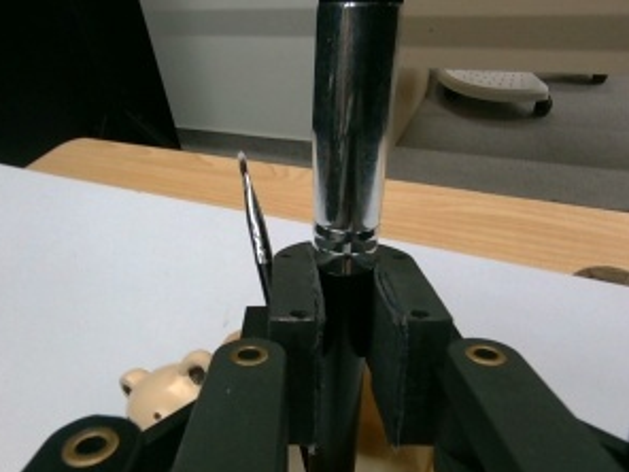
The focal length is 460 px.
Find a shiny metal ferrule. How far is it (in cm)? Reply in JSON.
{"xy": [358, 24], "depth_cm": 7.3}
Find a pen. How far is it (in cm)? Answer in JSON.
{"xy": [253, 211], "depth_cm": 14.9}
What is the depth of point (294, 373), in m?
0.076
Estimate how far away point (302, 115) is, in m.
1.479
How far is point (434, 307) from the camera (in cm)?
8.0
